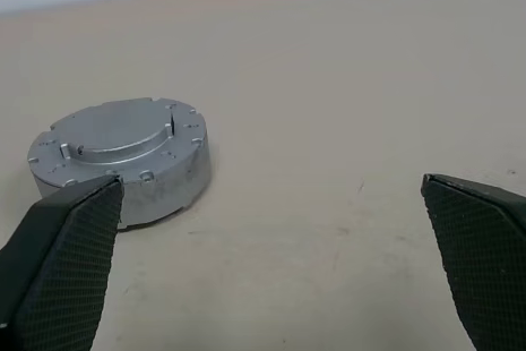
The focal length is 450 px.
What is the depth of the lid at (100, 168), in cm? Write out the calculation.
Physical size ≈ 7.2 cm
Edges: (36, 181), (208, 147)
Size in the image = √((208 - 36)² + (181 - 147)²) = 175 px
Distance from the camera = focal length · physical size / size in the image = 450 · 7.2 / 175 = 18.5 cm
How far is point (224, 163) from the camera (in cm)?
22.4
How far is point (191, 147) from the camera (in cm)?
18.9
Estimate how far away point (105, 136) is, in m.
0.19
